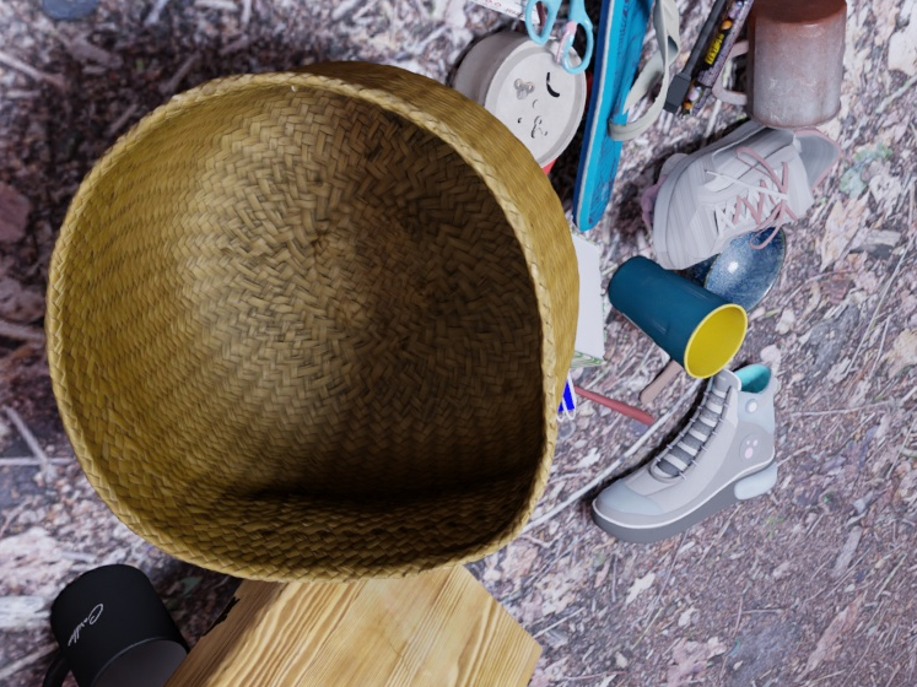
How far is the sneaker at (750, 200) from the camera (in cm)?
102.6
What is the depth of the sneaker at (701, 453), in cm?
124.4
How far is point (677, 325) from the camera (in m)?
1.02
